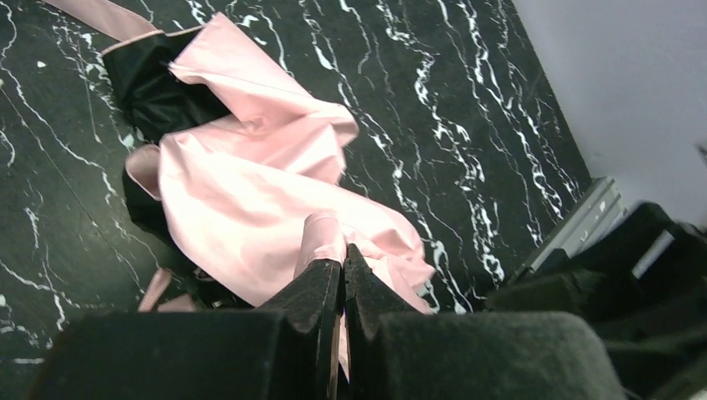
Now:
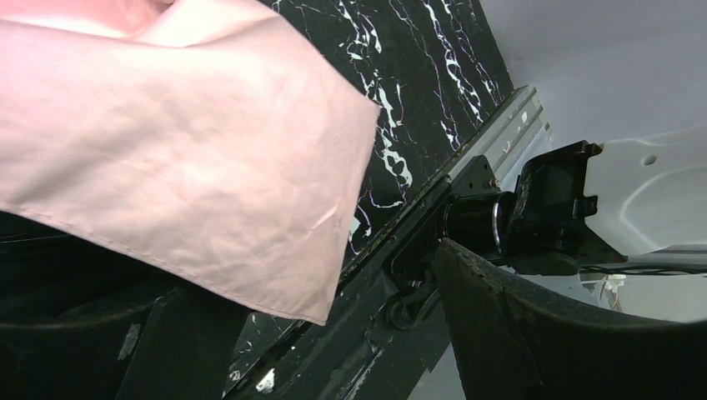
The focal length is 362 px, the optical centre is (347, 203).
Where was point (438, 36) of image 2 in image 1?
[528, 155]
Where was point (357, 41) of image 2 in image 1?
[467, 176]
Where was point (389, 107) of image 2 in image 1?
[488, 222]
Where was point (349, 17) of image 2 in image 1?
[462, 160]
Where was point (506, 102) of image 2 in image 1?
[585, 196]
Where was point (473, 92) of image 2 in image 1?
[555, 194]
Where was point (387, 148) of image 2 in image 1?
[486, 253]
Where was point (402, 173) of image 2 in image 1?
[496, 271]
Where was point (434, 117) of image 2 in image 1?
[522, 222]
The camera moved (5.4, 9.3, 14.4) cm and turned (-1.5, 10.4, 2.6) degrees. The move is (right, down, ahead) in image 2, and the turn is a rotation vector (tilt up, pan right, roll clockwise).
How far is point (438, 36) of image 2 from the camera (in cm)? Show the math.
Match in image 1: (528, 155)
Lens distortion: small
Corrected for the turn = (528, 155) rotated by (1.5, -10.4, -2.6) degrees = (450, 143)
Disparity in y = 143 − 36 = 107 px
Pixels from centre = 143 − 203 = -60 px
Depth = (focal length × move down − pixels from centre × move ahead) ÷ disparity = (362 × 9.3 − (-60) × 14.4) ÷ 107 = (3366.6 − (-864)) ÷ 107 = 4230.6 ÷ 107 = 39.5 cm
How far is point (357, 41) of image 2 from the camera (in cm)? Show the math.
Match in image 1: (467, 176)
Lens distortion: small
Corrected for the turn = (467, 176) rotated by (1.5, -10.4, -2.6) degrees = (396, 164)
Disparity in y = 164 − 41 = 123 px
Pixels from centre = 164 − 203 = -39 px
Depth = (focal length × move down − pixels from centre × move ahead) ÷ disparity = (362 × 9.3 − (-39) × 14.4) ÷ 123 = (3366.6 − (-561.6)) ÷ 123 = 3928.2 ÷ 123 = 31.9 cm
